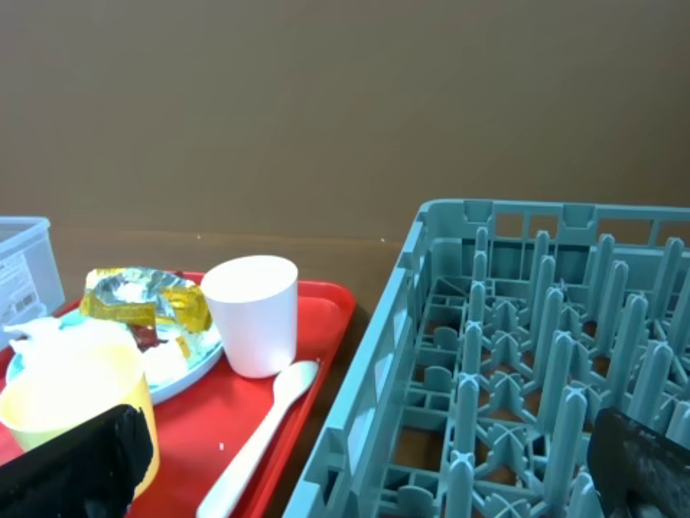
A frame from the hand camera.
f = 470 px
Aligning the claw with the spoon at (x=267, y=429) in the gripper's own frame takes 0.070 m left and 0.175 m down.
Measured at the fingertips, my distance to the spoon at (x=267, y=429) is 0.258 m.
